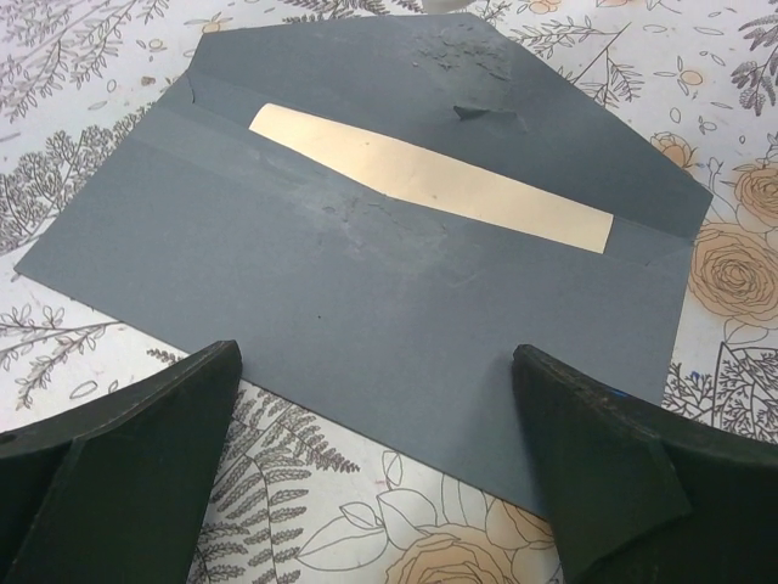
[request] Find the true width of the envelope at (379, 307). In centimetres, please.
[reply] around 22.1 cm
